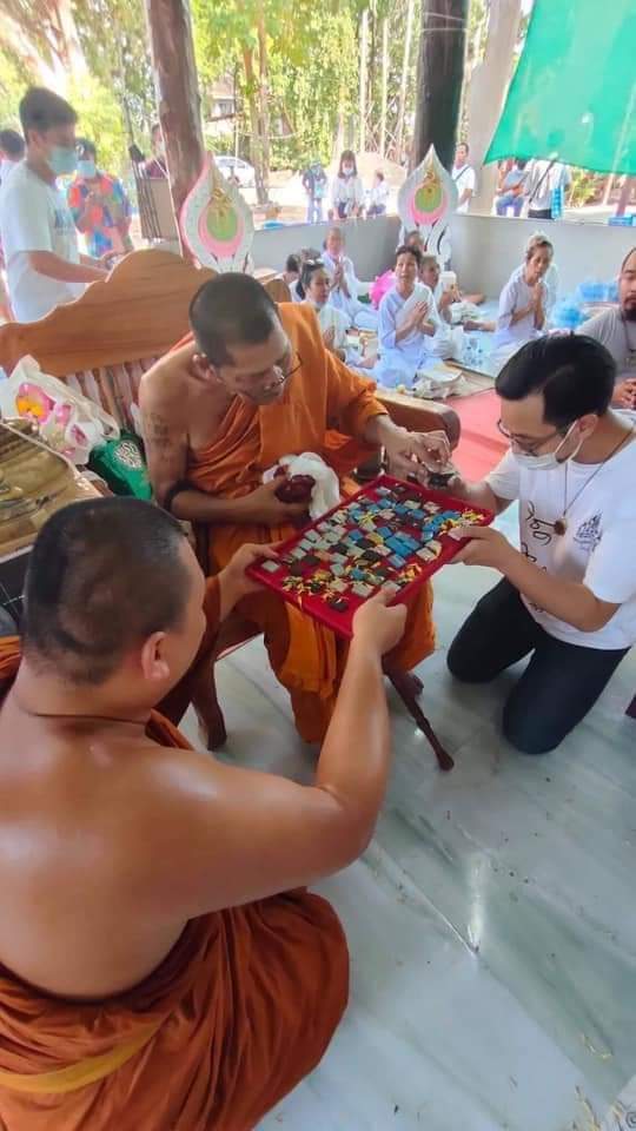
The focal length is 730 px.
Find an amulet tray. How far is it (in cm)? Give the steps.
Pixel: (366, 550)
Edge pixels: (275, 590), (487, 510)
Apparent span = sqrt((487 - 275)^2 + (590 - 510)^2) = 227 px
Actual span: about 46.1 cm
Depth = focal length * actual span / apparent span = 730 * 46.1 / 227 = 148.3 cm
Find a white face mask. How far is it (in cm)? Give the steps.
Pixel: (549, 456)
Edge pixels: (521, 467), (582, 442)
Apparent span = sqrt((582 - 521)^2 + (467 - 442)^2) = 66 px
Actual span: about 13.2 cm
Depth = focal length * actual span / apparent span = 730 * 13.2 / 66 = 146.0 cm
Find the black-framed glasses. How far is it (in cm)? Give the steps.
Pixel: (534, 444)
Edge pixels: (502, 435), (565, 435)
Apparent span = 565 - 502 = 63 px
Actual span: about 12.6 cm
Depth = focal length * actual span / apparent span = 730 * 12.6 / 63 = 146.0 cm
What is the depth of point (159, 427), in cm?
165.7
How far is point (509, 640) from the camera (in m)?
1.89
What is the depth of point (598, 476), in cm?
147.9
